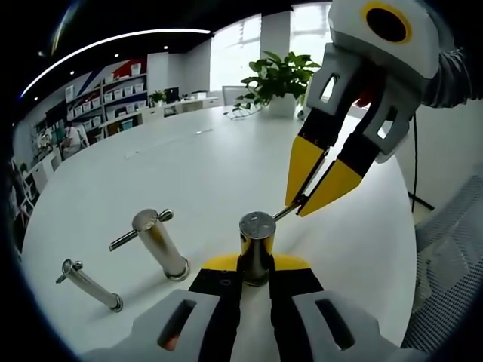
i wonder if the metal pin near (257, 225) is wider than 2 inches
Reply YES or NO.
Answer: NO.
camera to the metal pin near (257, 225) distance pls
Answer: Approximately 3.4 inches.
